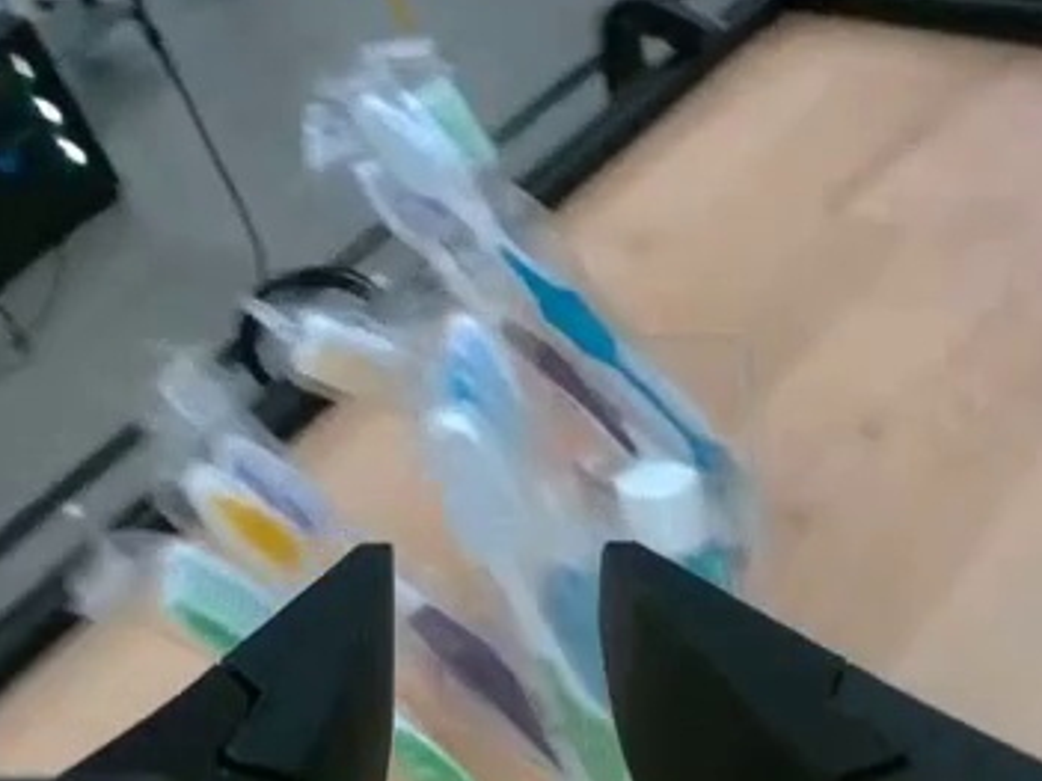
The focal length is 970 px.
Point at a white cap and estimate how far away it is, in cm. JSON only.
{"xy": [669, 518], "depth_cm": 25.3}
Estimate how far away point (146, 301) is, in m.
2.107
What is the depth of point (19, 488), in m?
1.798
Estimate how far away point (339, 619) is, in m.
0.084
